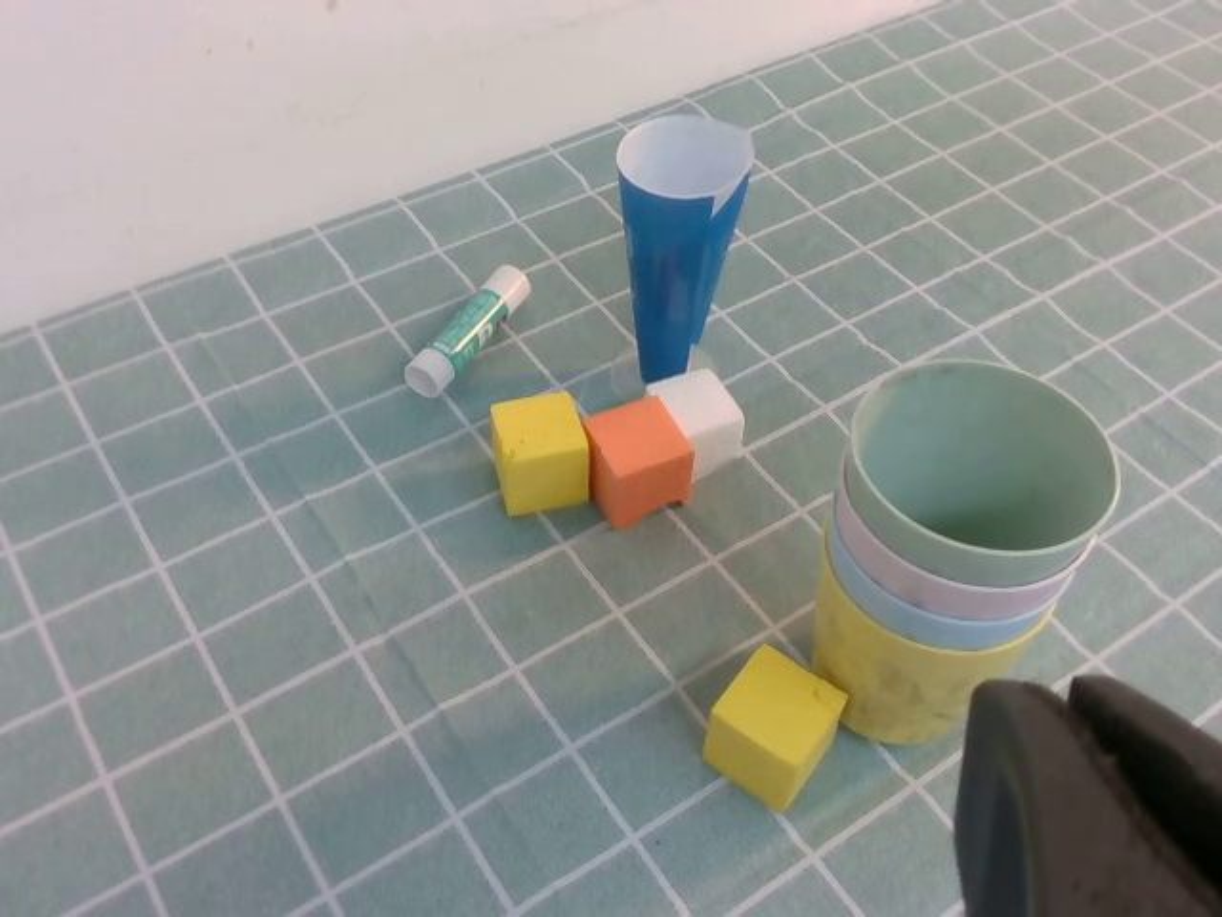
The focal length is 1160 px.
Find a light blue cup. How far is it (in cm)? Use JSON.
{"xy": [927, 629], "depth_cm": 35.0}
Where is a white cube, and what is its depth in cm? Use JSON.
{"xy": [707, 411], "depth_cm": 49.5}
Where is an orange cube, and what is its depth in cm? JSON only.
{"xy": [642, 459], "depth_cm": 46.5}
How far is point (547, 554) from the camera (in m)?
0.477
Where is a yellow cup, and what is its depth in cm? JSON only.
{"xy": [909, 688], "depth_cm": 37.9}
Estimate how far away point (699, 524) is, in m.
0.491
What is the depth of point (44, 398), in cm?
52.6
